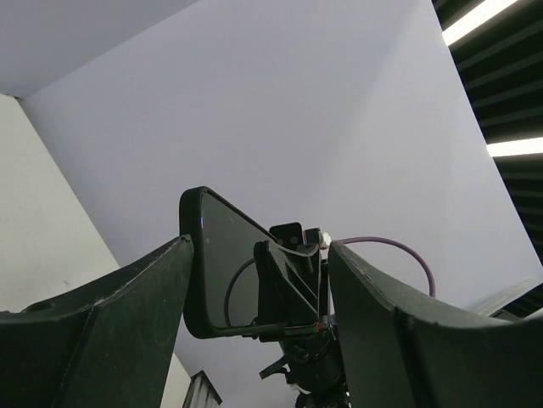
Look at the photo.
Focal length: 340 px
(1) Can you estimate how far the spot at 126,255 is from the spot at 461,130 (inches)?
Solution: about 34.8 inches
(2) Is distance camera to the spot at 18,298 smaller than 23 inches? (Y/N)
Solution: Y
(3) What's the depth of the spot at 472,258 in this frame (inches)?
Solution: about 35.2 inches
